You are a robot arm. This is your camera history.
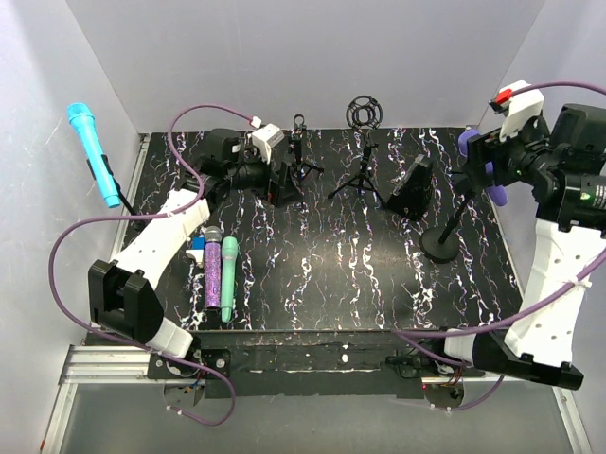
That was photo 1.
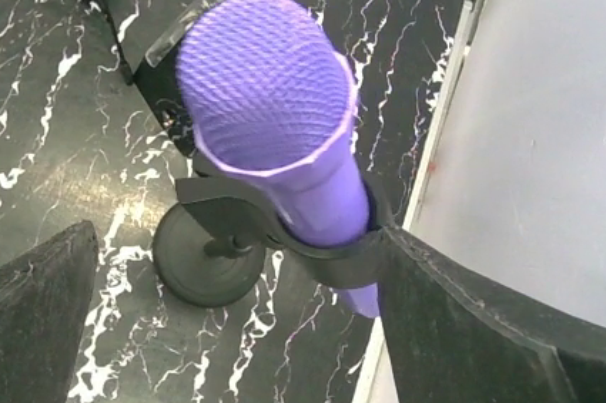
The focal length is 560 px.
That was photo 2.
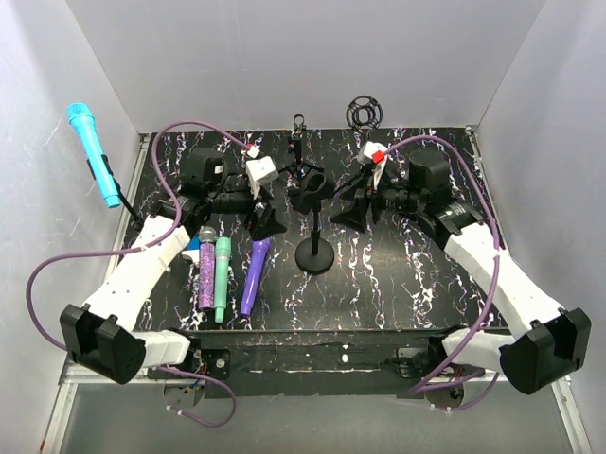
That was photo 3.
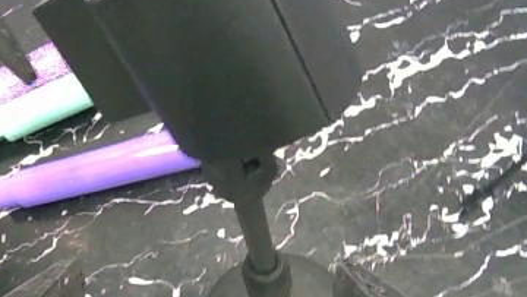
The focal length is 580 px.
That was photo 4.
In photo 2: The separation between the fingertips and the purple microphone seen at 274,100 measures 3.8 cm.
